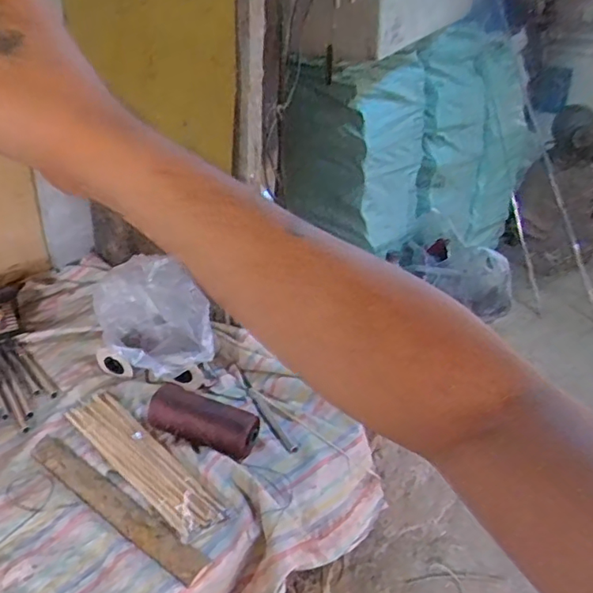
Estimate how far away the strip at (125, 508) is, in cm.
68.3
